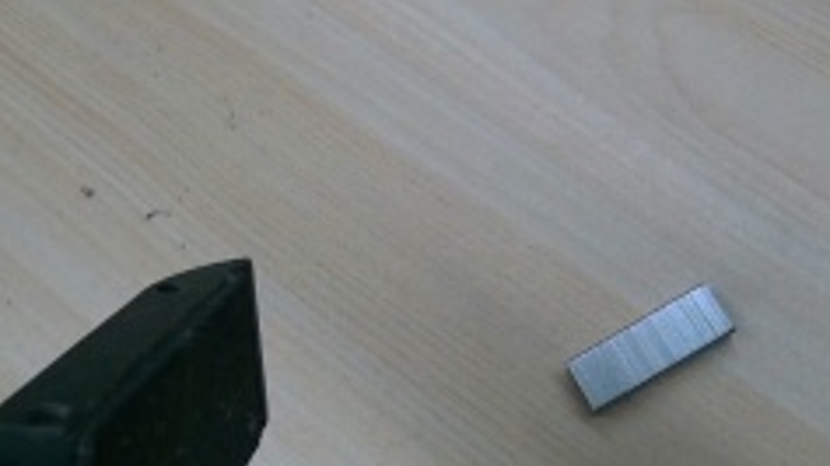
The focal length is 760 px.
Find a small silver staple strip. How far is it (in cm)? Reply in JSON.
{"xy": [684, 327], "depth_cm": 16.7}
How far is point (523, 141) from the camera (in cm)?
19.2
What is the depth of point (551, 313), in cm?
17.7
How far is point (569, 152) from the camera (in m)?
0.190
